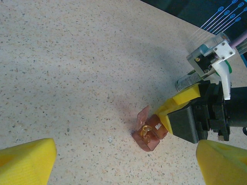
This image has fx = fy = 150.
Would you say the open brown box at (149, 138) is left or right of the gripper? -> right
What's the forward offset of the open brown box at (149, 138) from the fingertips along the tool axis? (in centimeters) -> 11.5
